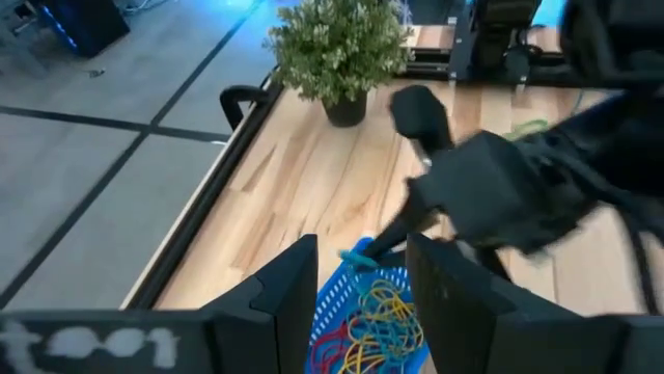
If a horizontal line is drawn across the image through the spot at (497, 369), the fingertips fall above it.
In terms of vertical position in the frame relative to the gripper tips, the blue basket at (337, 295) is further down.
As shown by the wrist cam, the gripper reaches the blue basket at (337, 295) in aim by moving down.
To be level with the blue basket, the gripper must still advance 20 cm.
